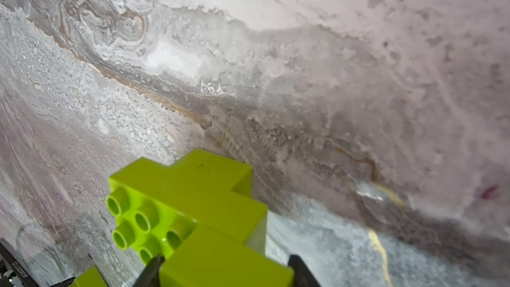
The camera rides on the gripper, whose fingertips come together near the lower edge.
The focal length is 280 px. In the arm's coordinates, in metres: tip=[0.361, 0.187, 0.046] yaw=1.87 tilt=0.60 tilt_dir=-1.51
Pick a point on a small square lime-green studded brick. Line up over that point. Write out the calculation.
Small square lime-green studded brick: pixel (216, 273)
Where the gripper would land: (222, 272)
Error right in the image ≈ 0.007 m, after correcting for the viewing angle (in raw pixels, the point is left of the landing spot)
Error up in the image ≈ 0.015 m
Image right, in the arm's axes = (cos(yaw), sin(yaw)) = (cos(1.87), sin(1.87)) = (-0.295, 0.956)
Image up, in the arm's axes = (-sin(yaw), cos(yaw)) = (-0.956, -0.295)
Move = error right × image right + error up × image up = 0.007 × (-0.295, 0.956) + 0.015 × (-0.956, -0.295) = (-0.016, 0.002) m
New position = tip + move = (0.361, 0.187) + (-0.016, 0.002) = (0.345, 0.189) m
Distance to move = √((-0.016)² + 0.002²) = 0.016 m
Lined up before moving (within 0.02 m)? 0.016 < 0.02, so yes
